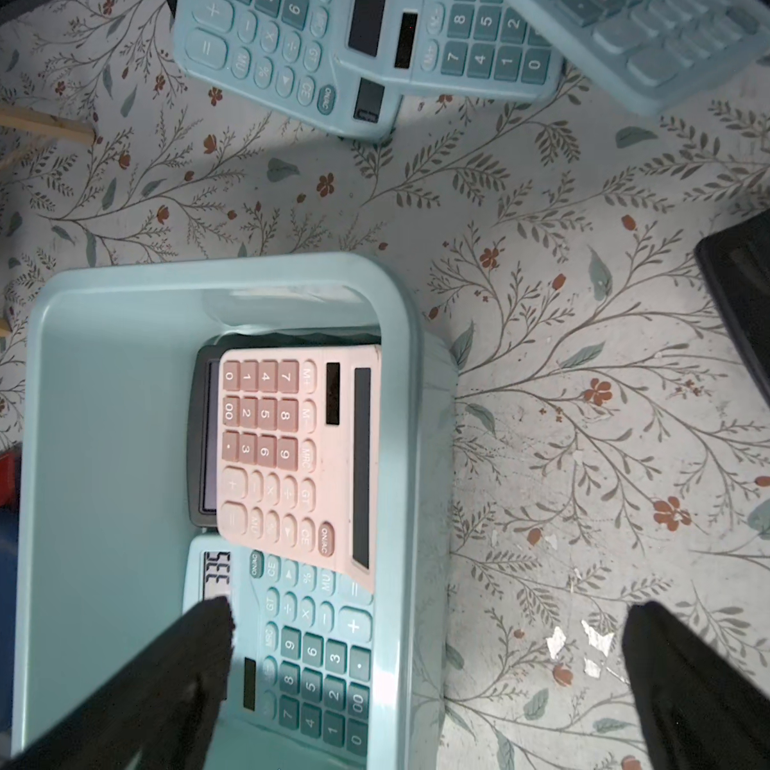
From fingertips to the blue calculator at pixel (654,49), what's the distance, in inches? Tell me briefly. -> Around 9.3 in, I'd say.
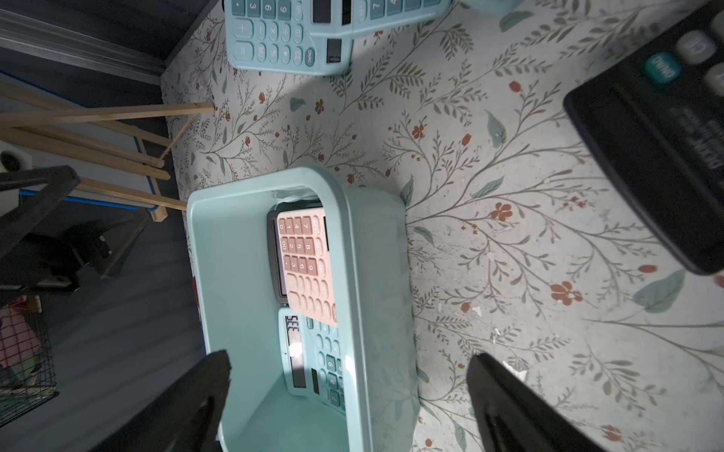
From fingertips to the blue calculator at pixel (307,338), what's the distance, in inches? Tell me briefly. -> Around 10.2 in, I'd say.
